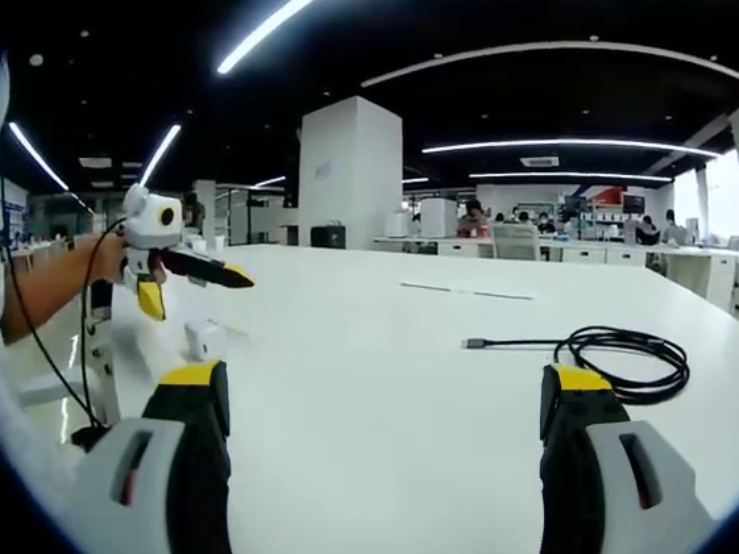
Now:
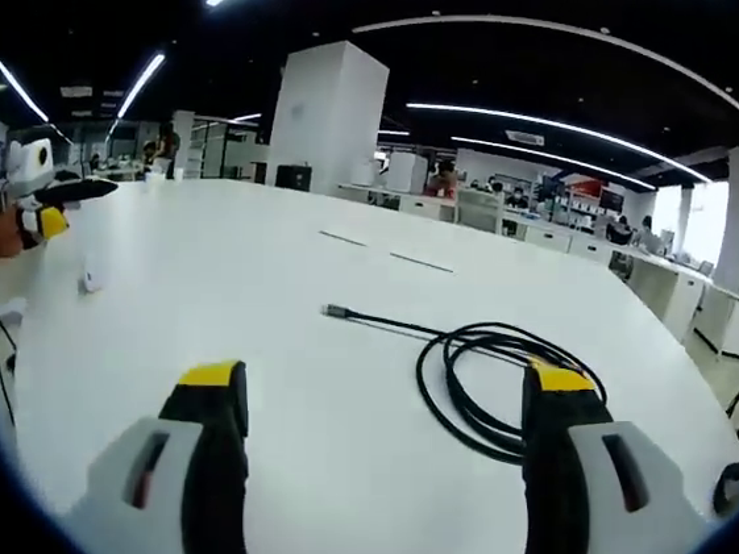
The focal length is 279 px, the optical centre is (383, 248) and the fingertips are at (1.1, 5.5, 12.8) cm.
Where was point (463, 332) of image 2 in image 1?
[574, 337]
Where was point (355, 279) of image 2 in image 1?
[464, 318]
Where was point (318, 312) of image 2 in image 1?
[458, 347]
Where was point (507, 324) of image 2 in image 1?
[597, 326]
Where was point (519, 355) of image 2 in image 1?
[619, 345]
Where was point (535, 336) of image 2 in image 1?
[621, 329]
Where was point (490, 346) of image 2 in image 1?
[597, 343]
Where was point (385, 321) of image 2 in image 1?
[517, 343]
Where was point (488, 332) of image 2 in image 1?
[588, 334]
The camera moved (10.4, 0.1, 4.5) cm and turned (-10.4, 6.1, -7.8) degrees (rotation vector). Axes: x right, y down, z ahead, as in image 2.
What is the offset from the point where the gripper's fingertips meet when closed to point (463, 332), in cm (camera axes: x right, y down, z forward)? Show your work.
Same point in image 1: (574, 337)
Lens distortion: too large to triangulate
Estimated depth ~ 25.1 cm
Right of the camera ~ 7.7 cm
Down from the camera ~ 8.1 cm
Offset = (right, down, depth) - fingertips = (7.7, 8.1, 25.1) - (1.1, 5.5, 12.8) = (6.6, 2.6, 12.3) cm
If I closed now, would that point be between the fingertips? no
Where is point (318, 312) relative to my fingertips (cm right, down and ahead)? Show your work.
Same point in image 1: (458, 347)
Lens distortion: too large to triangulate
Estimated depth ~ 26.6 cm
Right of the camera ~ -6.4 cm
Down from the camera ~ 6.4 cm
Offset = (right, down, depth) - fingertips = (-6.4, 6.4, 26.6) - (1.1, 5.5, 12.8) = (-7.5, 0.9, 13.8) cm
If I closed now, would that point be between the fingertips? no
